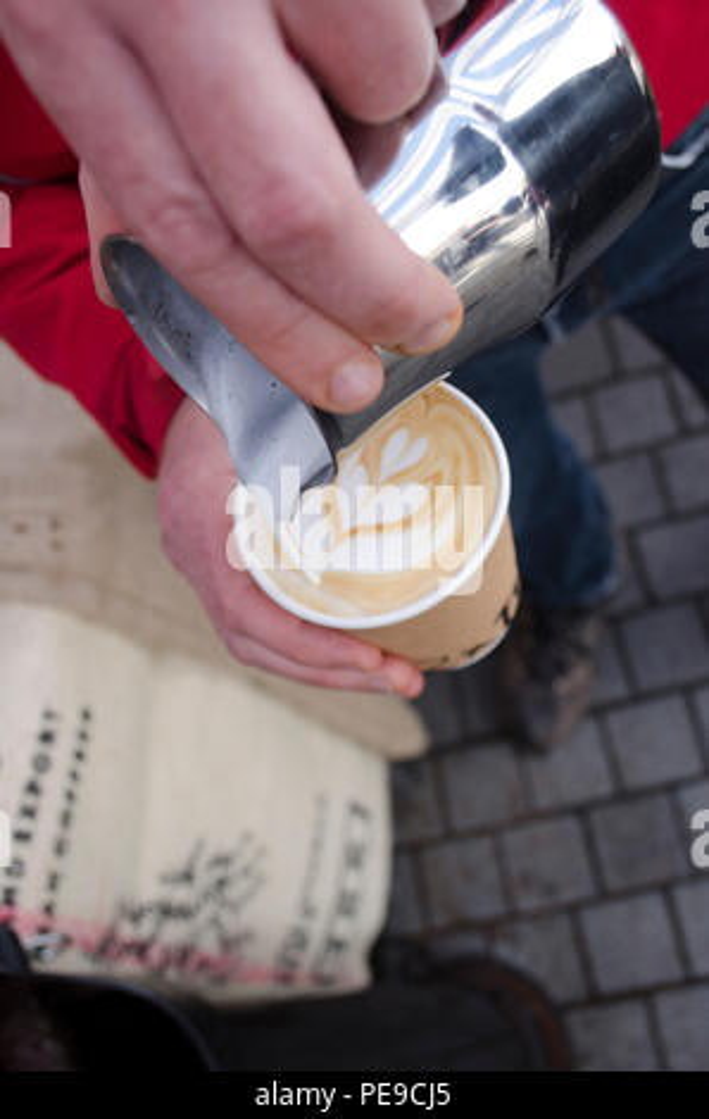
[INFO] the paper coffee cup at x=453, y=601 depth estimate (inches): 17.8
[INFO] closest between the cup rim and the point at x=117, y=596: cup rim
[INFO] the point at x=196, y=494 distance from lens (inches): 20.3
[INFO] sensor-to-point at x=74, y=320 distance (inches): 20.3
